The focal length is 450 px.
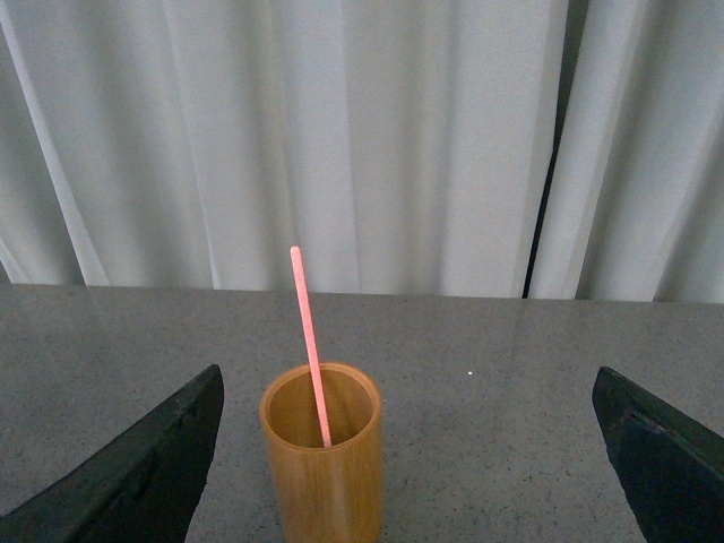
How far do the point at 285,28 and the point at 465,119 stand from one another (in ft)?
0.75

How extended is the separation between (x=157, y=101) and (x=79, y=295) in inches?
12.12

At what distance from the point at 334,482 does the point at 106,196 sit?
52.6cm

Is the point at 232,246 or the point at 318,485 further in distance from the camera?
the point at 232,246

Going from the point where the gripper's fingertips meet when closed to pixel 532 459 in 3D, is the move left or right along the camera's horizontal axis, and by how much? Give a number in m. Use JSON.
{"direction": "right", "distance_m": 0.147}

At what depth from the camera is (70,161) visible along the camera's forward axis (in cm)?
56.9

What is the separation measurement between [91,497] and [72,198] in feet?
2.14

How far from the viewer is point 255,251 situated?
64.1 cm

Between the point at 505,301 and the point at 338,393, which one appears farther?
the point at 505,301

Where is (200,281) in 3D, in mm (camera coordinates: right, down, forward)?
(-254, 6, 706)

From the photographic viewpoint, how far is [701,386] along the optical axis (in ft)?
1.61

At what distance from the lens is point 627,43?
0.47m

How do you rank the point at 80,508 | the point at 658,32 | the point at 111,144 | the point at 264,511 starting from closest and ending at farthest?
the point at 80,508
the point at 264,511
the point at 658,32
the point at 111,144

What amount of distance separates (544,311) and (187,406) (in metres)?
0.60

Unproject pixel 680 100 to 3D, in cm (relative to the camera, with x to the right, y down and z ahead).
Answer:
(36.3, -20.2, 50.9)

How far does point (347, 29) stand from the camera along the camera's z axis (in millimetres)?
470

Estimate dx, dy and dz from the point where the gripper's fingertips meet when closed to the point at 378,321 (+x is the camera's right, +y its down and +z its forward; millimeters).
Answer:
(13, 37, 495)

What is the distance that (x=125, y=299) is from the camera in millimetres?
647

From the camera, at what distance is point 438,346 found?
0.55m

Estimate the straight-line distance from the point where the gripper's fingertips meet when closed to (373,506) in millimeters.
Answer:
257

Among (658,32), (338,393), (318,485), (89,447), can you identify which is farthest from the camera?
(658,32)

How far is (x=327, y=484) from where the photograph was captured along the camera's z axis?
276 millimetres

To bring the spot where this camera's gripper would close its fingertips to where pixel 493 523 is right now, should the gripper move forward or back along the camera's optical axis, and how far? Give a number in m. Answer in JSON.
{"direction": "forward", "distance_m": 0.257}

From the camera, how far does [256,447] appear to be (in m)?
0.42

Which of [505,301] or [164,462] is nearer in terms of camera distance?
[164,462]

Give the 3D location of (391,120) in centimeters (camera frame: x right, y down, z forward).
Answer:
(3.5, -18.8, 54.0)

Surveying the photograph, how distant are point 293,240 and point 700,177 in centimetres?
53.0
